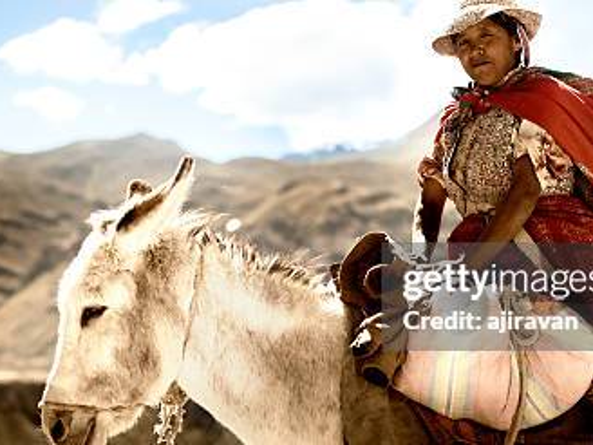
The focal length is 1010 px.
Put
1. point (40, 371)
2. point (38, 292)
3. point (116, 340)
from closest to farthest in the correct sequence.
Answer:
point (116, 340)
point (40, 371)
point (38, 292)

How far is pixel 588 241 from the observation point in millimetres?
3599

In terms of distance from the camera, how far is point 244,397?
343cm

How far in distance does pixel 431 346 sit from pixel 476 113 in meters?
1.00

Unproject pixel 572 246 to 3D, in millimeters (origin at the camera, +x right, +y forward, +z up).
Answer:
(972, 3571, -86)

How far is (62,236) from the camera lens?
38.0 m

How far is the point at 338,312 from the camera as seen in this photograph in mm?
3620

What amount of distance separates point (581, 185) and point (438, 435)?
1.06 meters

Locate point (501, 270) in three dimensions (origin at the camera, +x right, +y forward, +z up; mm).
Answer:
(715, 3528, -167)

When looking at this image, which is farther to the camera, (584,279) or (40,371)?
(40,371)

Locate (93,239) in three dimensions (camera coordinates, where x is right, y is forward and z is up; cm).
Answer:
(-70, 344, -6)

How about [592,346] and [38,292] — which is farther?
[38,292]

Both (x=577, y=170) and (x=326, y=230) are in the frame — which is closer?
(x=577, y=170)

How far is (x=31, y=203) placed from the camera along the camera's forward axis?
39.3 meters

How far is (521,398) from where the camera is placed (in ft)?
10.7

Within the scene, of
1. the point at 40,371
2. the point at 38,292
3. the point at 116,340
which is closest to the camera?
the point at 116,340

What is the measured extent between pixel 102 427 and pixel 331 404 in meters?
0.78

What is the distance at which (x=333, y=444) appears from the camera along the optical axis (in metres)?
3.39

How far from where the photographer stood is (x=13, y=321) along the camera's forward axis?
32.8 metres

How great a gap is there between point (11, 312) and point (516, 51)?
31914 millimetres

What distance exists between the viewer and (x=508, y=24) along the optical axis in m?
3.82

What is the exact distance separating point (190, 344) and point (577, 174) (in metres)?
1.51

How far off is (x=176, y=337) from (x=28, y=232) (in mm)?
36156
